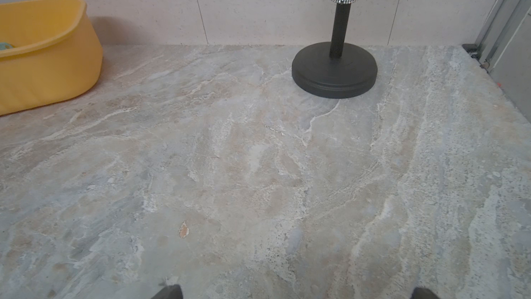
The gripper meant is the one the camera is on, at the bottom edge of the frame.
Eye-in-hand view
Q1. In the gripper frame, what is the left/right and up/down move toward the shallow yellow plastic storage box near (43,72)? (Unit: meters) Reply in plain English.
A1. The lateral and vertical move bringing the gripper in line with the shallow yellow plastic storage box is 0.278 metres left and 0.051 metres up.

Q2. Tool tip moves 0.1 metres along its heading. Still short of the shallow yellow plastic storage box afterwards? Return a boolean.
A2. true

